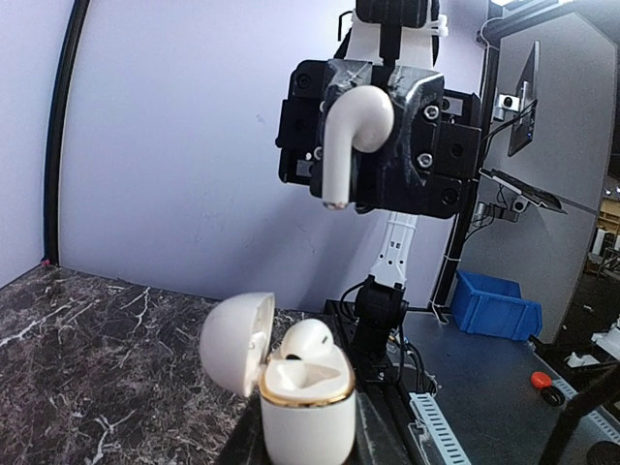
Figure out the distance from the fingertips to the charging case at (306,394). Give it in centimeters. Answer: Around 3.5 centimetres
how should u move the fingers to reach the white seated earbud (side, height, depth)
Give it in centimeters. Answer: 0.1 centimetres to the left, 2.5 centimetres up and 0.6 centimetres forward
